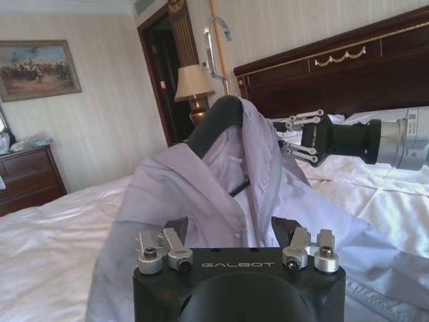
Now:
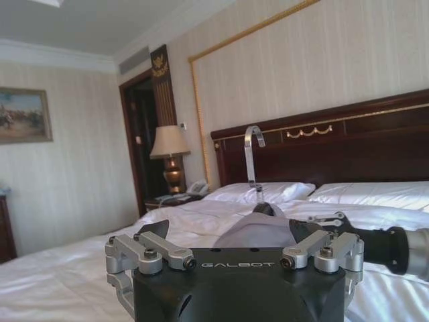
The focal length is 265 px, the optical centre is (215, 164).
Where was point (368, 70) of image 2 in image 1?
out of view
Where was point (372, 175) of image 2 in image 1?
[410, 100]
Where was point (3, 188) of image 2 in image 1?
[45, 139]
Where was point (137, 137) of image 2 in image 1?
[162, 81]
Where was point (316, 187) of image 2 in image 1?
[345, 117]
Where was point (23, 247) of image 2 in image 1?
[71, 187]
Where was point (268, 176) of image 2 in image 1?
[295, 110]
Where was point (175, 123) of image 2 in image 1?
[197, 63]
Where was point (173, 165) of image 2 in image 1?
[198, 106]
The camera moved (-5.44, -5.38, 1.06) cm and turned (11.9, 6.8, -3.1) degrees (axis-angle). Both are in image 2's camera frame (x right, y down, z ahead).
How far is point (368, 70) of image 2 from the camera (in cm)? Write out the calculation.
Same point in image 1: out of view, so can't triangulate
Depth by eye ≈ 173.4 cm
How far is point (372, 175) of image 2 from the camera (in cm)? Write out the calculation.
Same point in image 1: (410, 100)
Lens distortion: small
With the camera's turn undone = (410, 100) rotated by (-11.9, -6.8, 3.1) degrees = (363, 168)
Disparity in x = 363 − 372 = -9 px, too small to triangulate
Depth by eye ≈ 176.5 cm
